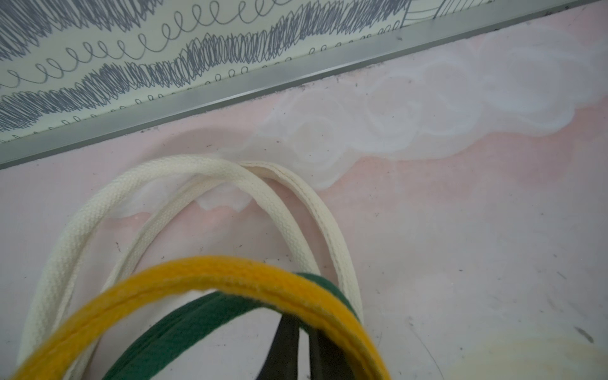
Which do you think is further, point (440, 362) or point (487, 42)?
point (487, 42)

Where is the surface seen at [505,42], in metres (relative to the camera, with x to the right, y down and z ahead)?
(0.154, -0.100, 0.160)

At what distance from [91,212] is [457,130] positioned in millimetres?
249

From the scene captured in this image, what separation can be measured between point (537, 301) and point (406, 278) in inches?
2.79

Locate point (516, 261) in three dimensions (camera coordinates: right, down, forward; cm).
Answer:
(12.8, 4.2, 12.6)

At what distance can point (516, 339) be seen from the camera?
11.8 centimetres

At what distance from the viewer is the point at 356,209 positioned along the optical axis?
14.3 centimetres

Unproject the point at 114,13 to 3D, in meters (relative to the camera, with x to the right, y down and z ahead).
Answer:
(-0.118, -0.102, 0.134)

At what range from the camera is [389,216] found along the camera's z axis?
0.459 feet

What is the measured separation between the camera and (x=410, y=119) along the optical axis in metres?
0.154

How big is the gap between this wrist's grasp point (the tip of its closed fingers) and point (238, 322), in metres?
0.063

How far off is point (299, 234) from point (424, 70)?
0.148 m

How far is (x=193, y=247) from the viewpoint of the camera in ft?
0.485

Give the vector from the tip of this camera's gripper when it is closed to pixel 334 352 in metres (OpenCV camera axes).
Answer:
(0.009, -0.004, -0.032)

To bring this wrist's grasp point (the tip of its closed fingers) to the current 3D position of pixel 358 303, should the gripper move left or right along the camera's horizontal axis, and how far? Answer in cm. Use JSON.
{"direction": "right", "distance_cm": 3.4}

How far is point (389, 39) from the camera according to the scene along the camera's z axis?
7.14 inches

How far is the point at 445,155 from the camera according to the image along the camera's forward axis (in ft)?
0.476

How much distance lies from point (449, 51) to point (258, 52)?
0.152 metres

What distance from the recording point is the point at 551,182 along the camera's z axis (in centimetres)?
13.4

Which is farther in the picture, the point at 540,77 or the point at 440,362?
the point at 540,77

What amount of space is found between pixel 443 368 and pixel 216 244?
152 mm

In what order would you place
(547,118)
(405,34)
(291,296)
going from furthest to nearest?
(405,34) > (547,118) > (291,296)

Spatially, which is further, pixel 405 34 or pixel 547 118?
pixel 405 34

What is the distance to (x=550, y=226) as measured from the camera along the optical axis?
0.422 feet

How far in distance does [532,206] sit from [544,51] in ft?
0.364

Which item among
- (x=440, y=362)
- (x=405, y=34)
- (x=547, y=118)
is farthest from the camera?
(x=405, y=34)

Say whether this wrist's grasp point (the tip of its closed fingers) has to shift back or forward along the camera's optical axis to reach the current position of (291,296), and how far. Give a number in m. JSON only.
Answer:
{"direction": "back", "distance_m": 0.031}
